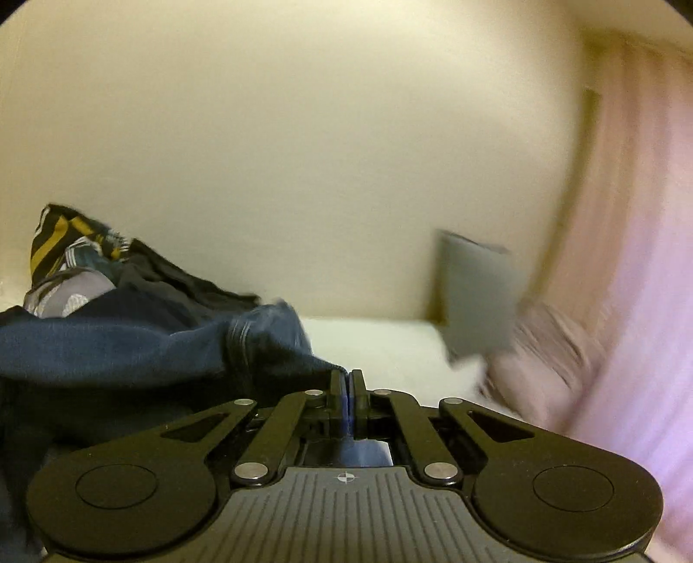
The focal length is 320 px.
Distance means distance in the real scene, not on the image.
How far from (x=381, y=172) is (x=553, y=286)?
2.891 feet

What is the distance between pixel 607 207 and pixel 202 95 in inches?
53.71

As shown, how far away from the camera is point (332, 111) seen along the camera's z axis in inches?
24.62

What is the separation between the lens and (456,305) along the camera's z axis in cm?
92.3

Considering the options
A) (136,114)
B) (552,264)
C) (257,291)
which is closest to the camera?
(136,114)

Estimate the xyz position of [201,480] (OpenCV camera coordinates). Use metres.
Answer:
(-0.028, 0.035, 0.053)

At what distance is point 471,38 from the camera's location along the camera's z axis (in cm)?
64.2

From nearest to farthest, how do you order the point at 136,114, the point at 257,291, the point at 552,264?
the point at 136,114 < the point at 257,291 < the point at 552,264

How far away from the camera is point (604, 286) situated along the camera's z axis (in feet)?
3.122

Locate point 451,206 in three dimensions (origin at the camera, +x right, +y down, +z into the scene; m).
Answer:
(0.303, -0.276, 0.870)

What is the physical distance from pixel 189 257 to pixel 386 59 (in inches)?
25.11

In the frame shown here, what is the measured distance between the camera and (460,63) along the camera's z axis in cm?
67.5

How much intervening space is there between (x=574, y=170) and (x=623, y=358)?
761 mm

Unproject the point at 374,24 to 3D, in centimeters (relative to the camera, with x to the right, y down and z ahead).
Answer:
(6.8, -65.1, 55.2)

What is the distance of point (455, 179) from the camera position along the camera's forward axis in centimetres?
83.4

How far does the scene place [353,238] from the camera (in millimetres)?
782

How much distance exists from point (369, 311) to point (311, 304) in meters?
0.174

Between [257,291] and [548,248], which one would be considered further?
[548,248]

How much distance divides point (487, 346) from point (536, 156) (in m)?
0.685

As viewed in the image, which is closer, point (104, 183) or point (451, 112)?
point (104, 183)

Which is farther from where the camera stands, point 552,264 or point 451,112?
point 552,264

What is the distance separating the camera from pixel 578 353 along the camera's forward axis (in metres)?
1.001

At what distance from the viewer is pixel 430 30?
0.601 meters
